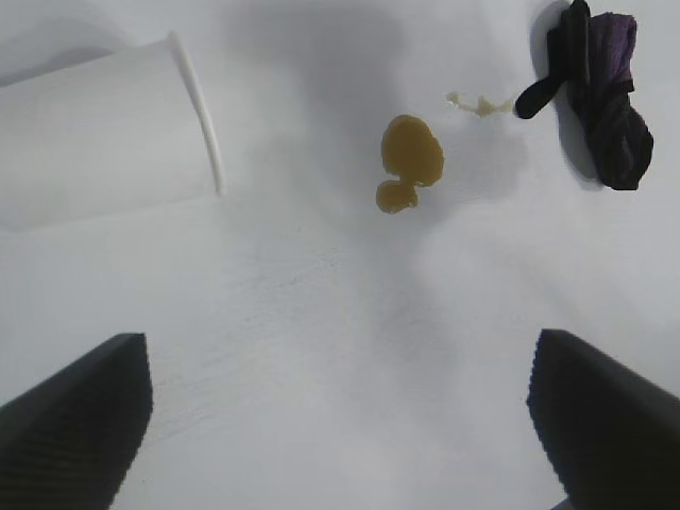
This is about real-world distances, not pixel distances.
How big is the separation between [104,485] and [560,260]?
1.108 feet

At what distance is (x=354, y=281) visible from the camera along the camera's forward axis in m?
0.304

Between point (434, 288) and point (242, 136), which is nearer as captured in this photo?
point (242, 136)

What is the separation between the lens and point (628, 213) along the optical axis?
0.409 m

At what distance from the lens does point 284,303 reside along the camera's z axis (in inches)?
11.18

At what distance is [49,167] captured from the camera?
23.4cm

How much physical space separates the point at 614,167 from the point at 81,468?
356mm

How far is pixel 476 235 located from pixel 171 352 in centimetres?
19.3

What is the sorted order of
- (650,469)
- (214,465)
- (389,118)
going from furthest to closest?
(389,118)
(214,465)
(650,469)

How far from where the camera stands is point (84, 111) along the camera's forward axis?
240 millimetres

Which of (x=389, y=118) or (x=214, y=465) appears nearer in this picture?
(x=214, y=465)

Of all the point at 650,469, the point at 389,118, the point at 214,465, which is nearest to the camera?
the point at 650,469

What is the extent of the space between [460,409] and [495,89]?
7.92 inches

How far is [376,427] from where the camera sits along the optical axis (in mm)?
311

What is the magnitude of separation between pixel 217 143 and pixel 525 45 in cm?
21.5

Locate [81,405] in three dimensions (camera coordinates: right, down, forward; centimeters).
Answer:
(-4.5, 2.8, 9.3)

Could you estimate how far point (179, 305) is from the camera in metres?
0.259

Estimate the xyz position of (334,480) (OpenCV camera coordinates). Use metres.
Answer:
(-0.007, 0.130, 0.298)

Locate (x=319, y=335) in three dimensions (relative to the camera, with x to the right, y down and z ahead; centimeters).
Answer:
(-1.5, 5.0, 29.4)

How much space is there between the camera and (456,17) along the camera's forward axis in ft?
1.095

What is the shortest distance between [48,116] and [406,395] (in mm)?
232

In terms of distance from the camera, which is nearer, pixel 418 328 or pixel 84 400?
pixel 84 400

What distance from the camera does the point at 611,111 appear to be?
346mm
